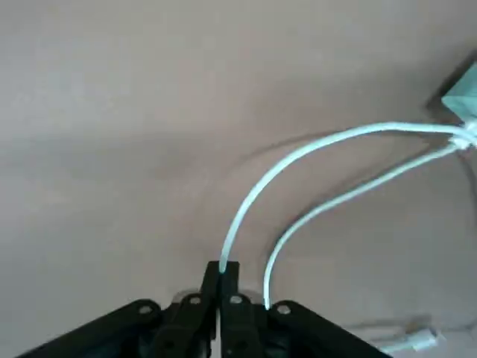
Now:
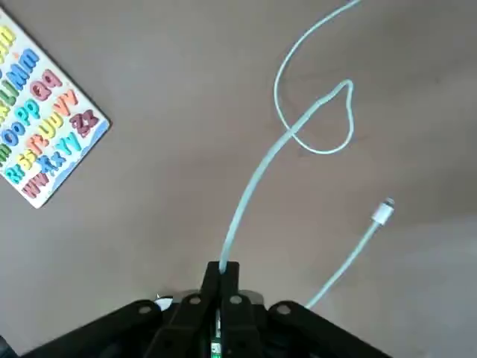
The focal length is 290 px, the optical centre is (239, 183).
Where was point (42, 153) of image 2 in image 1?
out of view
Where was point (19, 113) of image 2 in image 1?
out of view
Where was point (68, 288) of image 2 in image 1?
out of view
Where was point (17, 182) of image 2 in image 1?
out of view
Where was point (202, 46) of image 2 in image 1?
[37, 190]
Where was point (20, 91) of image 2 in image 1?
out of view
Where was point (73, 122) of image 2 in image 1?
out of view
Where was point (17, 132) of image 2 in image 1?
out of view
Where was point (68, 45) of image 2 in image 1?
out of view
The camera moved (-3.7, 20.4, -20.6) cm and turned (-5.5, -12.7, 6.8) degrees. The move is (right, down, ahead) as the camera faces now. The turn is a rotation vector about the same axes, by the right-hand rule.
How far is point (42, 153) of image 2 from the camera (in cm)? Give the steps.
Match in image 1: out of view, so can't triangulate
Depth by eye ≈ 57.2 cm
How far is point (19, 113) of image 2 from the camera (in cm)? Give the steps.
Match in image 1: out of view, so can't triangulate
Depth by eye ≈ 54.4 cm
